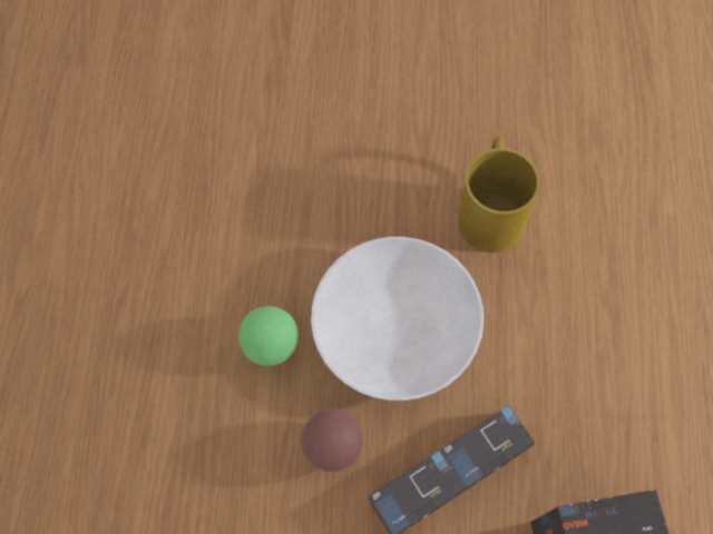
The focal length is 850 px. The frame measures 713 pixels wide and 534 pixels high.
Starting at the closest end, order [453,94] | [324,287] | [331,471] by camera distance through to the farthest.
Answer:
[331,471], [324,287], [453,94]

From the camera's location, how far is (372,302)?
996mm

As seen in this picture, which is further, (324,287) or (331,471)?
(324,287)

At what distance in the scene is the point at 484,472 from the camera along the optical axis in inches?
34.93

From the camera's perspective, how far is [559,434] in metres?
0.936

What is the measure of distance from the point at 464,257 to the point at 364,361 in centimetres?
17.6

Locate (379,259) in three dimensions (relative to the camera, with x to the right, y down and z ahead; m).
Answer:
(0.027, -0.009, 0.994)

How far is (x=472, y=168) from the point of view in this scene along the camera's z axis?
3.126 ft

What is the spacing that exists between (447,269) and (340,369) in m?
0.171

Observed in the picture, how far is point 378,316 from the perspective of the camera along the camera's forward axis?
990 millimetres

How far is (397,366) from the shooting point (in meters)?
0.966

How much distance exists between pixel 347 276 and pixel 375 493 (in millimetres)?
250

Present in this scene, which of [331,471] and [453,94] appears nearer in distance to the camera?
[331,471]

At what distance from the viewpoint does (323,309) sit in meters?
0.966

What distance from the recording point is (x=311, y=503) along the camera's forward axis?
918 millimetres

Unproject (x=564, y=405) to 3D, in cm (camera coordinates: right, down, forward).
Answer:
(23.3, 15.6, 94.8)

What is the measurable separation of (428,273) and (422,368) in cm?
11.4

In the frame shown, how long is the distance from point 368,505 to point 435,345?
0.638ft

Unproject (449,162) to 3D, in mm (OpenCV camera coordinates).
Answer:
(117, -131, 1066)

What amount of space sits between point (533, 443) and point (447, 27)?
0.571 m

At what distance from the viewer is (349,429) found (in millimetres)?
886

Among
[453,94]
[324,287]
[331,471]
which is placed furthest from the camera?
[453,94]

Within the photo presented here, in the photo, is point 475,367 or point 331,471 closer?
point 331,471
